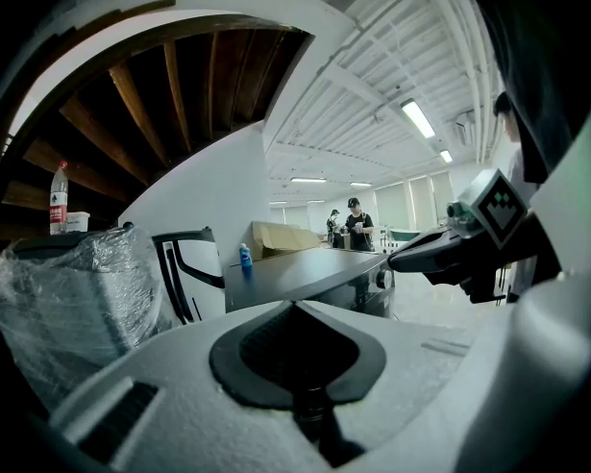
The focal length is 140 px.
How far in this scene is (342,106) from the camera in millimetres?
1581

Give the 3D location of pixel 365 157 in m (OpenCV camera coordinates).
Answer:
(1.880, -2.104, 3.358)

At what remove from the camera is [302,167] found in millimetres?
3776

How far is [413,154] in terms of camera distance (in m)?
3.025

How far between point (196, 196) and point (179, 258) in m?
0.776

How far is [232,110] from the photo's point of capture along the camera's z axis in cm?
108.2

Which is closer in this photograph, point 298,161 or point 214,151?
point 214,151

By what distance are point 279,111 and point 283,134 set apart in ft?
2.919

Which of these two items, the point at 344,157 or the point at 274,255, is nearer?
the point at 274,255

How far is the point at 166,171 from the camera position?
111.3 cm

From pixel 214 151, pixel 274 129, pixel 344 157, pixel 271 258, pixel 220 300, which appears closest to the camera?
pixel 271 258

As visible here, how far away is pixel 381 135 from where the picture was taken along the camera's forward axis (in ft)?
7.555

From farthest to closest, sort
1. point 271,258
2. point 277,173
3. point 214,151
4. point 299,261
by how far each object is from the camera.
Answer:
1. point 277,173
2. point 214,151
3. point 271,258
4. point 299,261

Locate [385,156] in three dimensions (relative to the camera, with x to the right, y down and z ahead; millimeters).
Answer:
(2454, -2153, 3251)

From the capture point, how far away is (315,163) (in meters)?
3.590

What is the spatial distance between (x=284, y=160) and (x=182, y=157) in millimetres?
2443

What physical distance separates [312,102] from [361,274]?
2.186m

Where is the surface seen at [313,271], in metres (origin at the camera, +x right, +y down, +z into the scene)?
(0.063, 0.121, 0.493)

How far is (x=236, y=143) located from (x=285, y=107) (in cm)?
72.9

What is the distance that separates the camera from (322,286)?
1.201 ft

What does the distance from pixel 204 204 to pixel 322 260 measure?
4.567ft

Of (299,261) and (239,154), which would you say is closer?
(299,261)

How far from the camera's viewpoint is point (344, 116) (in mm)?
1821
